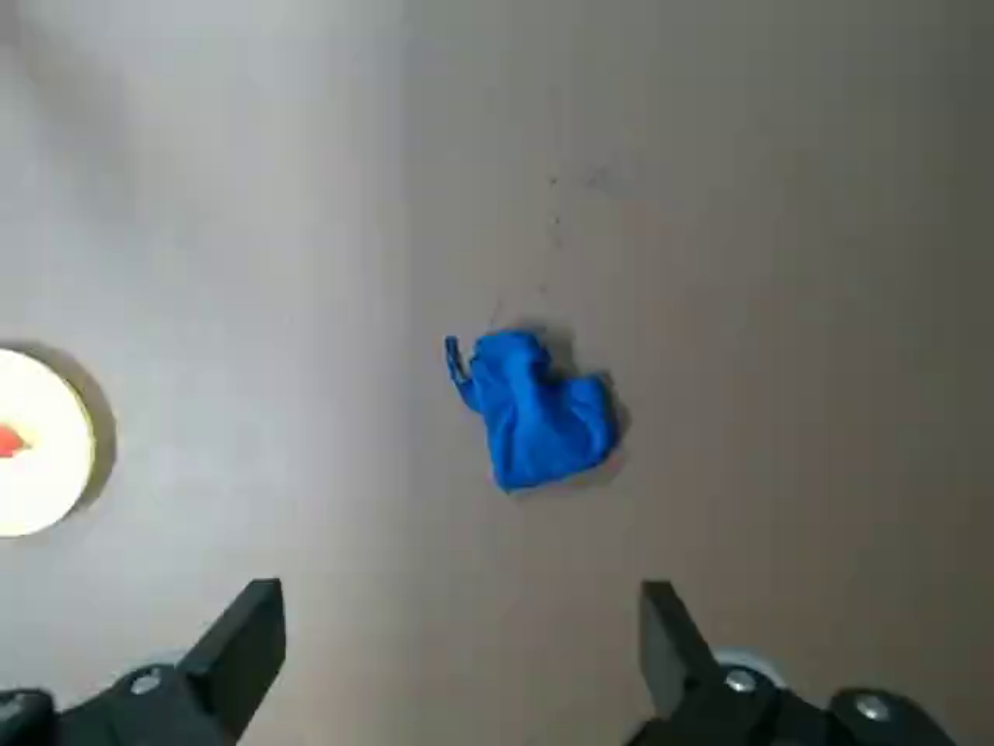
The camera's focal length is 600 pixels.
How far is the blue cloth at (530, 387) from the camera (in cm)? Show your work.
Actual size ≈ 14.0 cm
Edge pixels: (506, 331), (567, 474)
Size in pixels = sqrt((567 - 506)^2 + (474 - 331)^2) = 155 px
Distance from the camera = focal length * actual size / size in pixels = 600 * 14.0 / 155 = 54.2 cm
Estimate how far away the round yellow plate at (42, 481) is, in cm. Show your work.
Actual size ≈ 15.8 cm
Edge pixels: (47, 367), (47, 526)
Size in pixels = 526 - 367 = 159 px
Distance from the camera = focal length * actual size / size in pixels = 600 * 15.8 / 159 = 59.6 cm
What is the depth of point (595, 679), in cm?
58.9
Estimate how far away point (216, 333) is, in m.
0.574
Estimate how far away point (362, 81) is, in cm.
54.0
